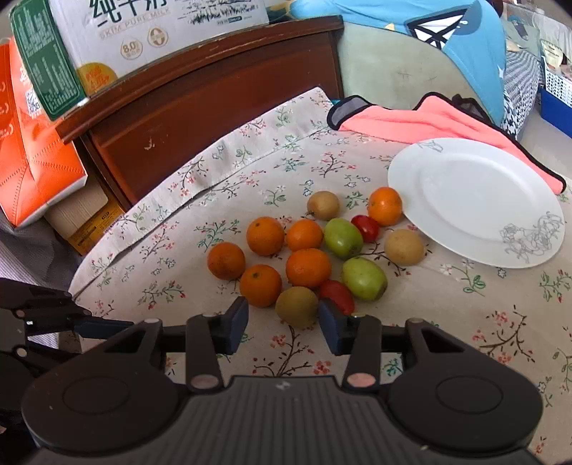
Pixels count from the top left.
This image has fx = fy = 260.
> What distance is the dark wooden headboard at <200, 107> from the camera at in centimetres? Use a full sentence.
Looking through the camera, the dark wooden headboard at <200, 107> is about 32.1 cm away.
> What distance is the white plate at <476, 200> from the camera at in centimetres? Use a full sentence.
Looking through the camera, the white plate at <476, 200> is about 21.0 cm away.
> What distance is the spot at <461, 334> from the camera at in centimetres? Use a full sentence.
Looking through the camera, the spot at <461, 334> is about 14.0 cm away.
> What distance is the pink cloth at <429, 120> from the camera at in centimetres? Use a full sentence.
Looking through the camera, the pink cloth at <429, 120> is about 28.7 cm away.
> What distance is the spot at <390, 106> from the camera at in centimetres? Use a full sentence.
Looking through the camera, the spot at <390, 106> is about 41.8 cm away.
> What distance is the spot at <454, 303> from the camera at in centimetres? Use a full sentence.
Looking through the camera, the spot at <454, 303> is about 15.5 cm away.
